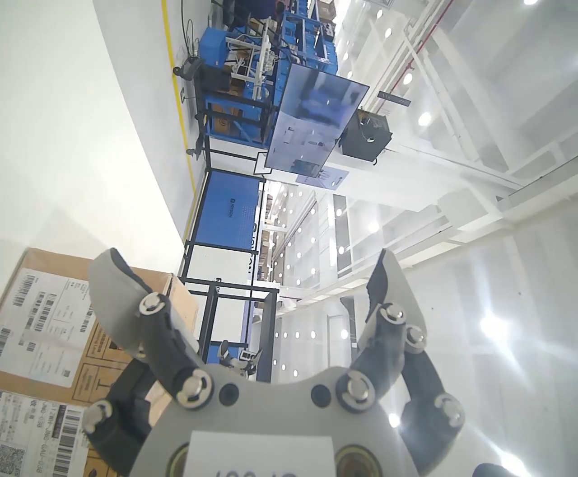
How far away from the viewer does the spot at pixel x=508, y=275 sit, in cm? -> 367.9
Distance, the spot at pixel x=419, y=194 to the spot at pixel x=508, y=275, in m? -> 2.168
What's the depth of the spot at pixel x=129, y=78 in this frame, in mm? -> 1301
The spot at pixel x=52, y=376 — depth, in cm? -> 18.0
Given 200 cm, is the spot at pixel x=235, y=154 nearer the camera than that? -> Nope.
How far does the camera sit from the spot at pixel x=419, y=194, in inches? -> 168.1
